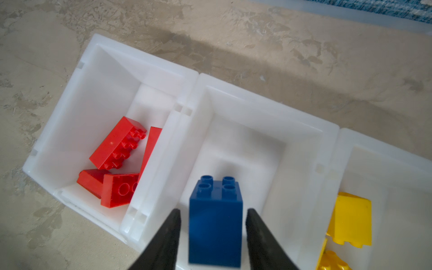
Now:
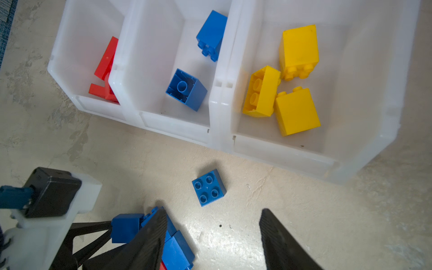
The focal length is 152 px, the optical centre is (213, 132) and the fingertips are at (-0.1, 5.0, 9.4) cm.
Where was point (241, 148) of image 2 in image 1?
out of view
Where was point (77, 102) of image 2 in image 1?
[58, 197]
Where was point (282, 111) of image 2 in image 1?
out of view
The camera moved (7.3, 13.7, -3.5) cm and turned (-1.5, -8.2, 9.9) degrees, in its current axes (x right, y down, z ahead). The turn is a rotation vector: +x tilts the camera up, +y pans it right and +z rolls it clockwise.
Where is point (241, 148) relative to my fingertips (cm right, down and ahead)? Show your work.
Same point in image 1: out of view, so can't triangulate
Depth by eye ≈ 16.3 cm
Right of the camera ≈ 3.0 cm
Down from the camera ≈ 1.5 cm
From the fingertips = (right, down, depth) - fingertips = (3.0, 1.5, 16.3) - (-0.1, 5.0, 9.4) = (3.1, -3.5, 6.9) cm
Between the fingers? no
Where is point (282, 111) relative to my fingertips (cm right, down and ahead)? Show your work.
Same point in image 1: out of view, so can't triangulate
Depth by eye ≈ 16.0 cm
Right of the camera = (x - centre x) · depth / focal length = (282 - 213) · 16.0 / 152 = 7.3 cm
Down from the camera = (y - centre y) · depth / focal length = (111 - 132) · 16.0 / 152 = -2.2 cm
From the fingertips = (right, down, depth) - fingertips = (7.3, -2.2, 16.0) - (-0.1, 5.0, 9.4) = (7.4, -7.2, 6.6) cm
Between the fingers? no
